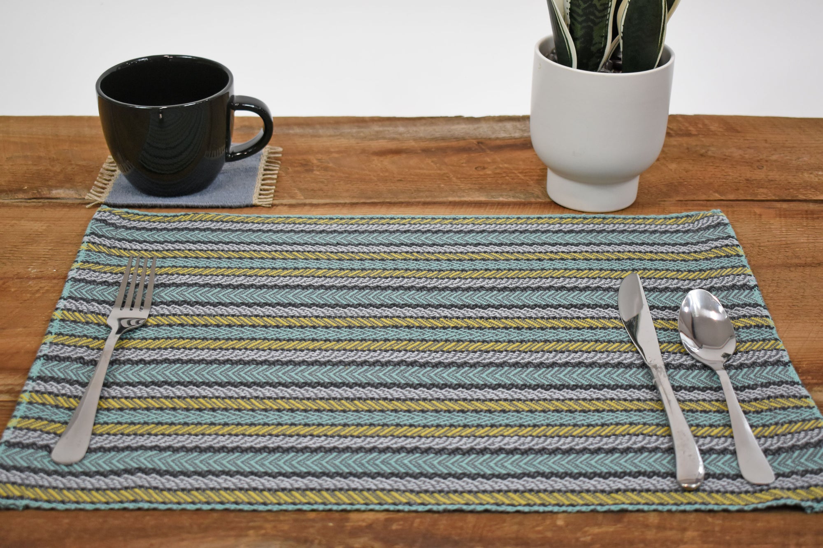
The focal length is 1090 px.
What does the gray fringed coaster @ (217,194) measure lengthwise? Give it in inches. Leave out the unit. 6.1
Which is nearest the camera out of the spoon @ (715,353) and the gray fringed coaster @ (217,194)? spoon
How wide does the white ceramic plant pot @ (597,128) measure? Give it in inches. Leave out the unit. 4.1
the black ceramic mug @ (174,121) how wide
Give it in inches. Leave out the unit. 4.4
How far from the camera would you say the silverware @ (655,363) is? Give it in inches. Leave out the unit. 27.2
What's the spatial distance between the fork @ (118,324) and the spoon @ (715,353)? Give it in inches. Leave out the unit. 15.4
